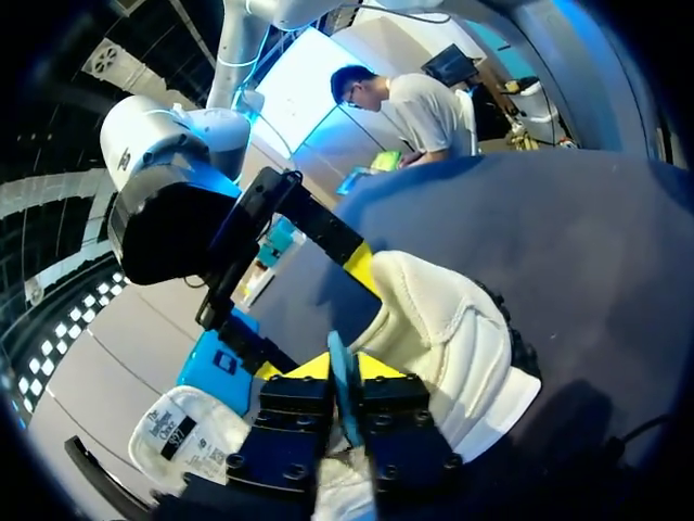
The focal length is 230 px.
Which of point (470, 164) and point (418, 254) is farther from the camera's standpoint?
point (470, 164)

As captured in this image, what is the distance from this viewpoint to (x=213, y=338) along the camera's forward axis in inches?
18.14

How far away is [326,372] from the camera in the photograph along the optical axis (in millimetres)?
87

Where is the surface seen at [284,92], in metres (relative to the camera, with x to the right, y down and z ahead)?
(-0.484, -1.375, 1.400)

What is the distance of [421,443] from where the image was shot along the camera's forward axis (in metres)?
0.046

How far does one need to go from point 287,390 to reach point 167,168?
125mm

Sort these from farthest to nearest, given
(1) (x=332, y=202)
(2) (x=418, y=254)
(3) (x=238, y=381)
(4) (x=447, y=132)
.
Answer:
(1) (x=332, y=202)
(4) (x=447, y=132)
(3) (x=238, y=381)
(2) (x=418, y=254)

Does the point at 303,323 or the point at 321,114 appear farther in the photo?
the point at 321,114

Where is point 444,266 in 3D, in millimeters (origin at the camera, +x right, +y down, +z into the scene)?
(111, 1, 242)

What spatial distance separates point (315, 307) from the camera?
44.2cm

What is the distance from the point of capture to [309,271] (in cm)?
62.5

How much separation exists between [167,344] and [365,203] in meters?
2.334

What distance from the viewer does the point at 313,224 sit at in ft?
0.442

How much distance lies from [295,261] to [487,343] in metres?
0.819

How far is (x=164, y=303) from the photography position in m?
1.907

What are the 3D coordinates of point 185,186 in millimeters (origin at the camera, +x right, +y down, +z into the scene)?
(-81, -40, 91)

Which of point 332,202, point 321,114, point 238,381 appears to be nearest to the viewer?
point 238,381

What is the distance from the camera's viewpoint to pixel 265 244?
1.641 m

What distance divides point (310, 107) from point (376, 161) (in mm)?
729

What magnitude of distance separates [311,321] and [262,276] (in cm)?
142.1

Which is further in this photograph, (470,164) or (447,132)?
(447,132)

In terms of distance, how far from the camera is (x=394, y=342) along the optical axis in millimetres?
122

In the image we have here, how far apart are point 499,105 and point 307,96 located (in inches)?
73.33
